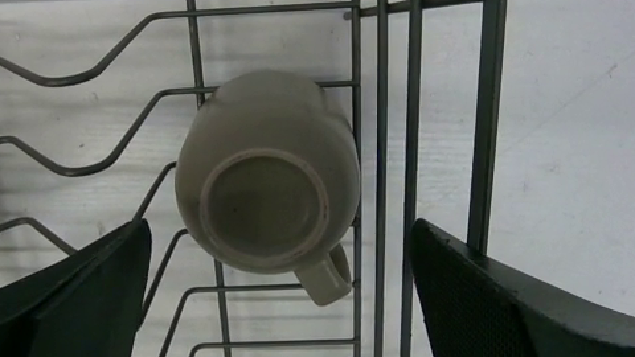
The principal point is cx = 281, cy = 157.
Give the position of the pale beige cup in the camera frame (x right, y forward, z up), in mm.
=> -5, 159, -7
